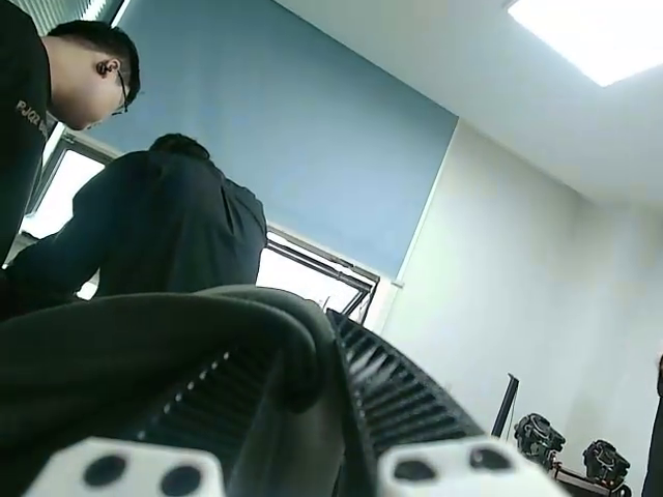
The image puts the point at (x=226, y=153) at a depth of 2.25 meters.
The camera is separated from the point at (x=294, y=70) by 2.37 meters.
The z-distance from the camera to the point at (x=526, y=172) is 2.90 meters.
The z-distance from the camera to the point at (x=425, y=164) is 2.63 meters.
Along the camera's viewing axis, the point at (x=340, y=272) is 2.44 meters out.
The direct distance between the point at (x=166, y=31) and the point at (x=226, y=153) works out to 0.60 meters.
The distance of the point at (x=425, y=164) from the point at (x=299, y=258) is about 0.90 meters.
